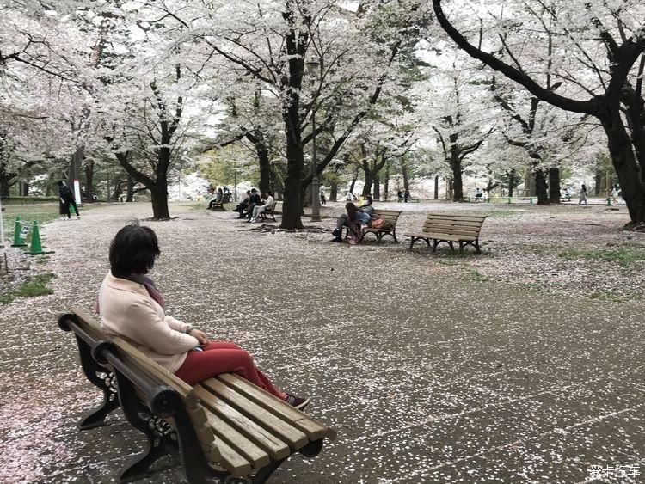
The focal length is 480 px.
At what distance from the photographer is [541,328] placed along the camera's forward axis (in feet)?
16.1

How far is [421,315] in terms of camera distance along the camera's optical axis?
5461 mm

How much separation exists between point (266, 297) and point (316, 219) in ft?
40.0

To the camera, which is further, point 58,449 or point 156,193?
point 156,193

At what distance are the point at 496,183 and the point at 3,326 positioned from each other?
5963cm

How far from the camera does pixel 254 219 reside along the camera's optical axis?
19234 mm

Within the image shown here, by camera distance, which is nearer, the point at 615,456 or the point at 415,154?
the point at 615,456

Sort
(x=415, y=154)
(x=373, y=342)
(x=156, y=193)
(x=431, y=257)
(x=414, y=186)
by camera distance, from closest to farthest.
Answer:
(x=373, y=342)
(x=431, y=257)
(x=156, y=193)
(x=415, y=154)
(x=414, y=186)

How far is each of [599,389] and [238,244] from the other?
963 centimetres

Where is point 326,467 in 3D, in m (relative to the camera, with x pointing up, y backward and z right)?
(-1.19, -2.55, 0.02)

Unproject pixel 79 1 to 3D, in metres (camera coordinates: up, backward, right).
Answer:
(5.03, -10.12, -5.07)

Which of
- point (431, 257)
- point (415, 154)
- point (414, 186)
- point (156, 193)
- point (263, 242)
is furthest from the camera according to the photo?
point (414, 186)

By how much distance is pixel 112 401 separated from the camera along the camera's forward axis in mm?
3016

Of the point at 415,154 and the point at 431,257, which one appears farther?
the point at 415,154

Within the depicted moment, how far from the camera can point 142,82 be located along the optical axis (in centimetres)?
1827

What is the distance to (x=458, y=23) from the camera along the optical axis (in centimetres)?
1373

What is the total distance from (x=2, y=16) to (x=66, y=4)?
4.98ft

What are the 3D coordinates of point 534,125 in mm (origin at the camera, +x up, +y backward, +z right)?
(6030, -25172, 11011)

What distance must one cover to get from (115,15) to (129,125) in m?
4.08

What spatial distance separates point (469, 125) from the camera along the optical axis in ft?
78.1

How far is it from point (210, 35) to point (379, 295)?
9.86 metres

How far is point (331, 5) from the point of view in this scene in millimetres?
13406

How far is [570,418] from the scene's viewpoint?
3039mm
